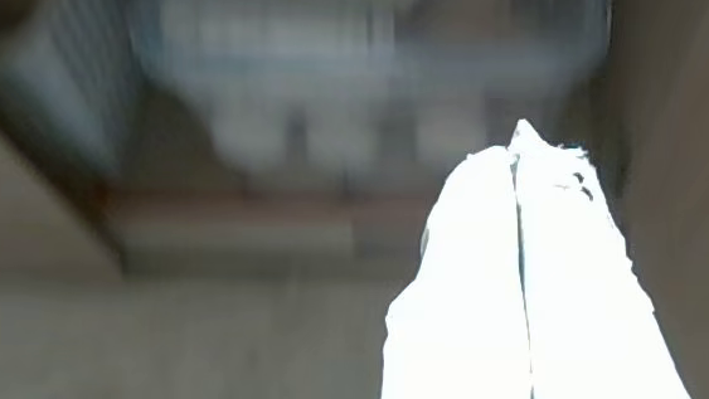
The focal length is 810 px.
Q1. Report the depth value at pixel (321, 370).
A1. Roughly 74.7 cm.

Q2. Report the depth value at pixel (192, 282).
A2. Roughly 80.0 cm.

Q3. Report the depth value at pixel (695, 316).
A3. Roughly 42.0 cm.

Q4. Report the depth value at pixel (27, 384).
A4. Roughly 77.0 cm.

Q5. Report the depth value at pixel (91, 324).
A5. Roughly 79.1 cm.

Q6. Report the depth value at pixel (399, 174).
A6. Roughly 67.3 cm.

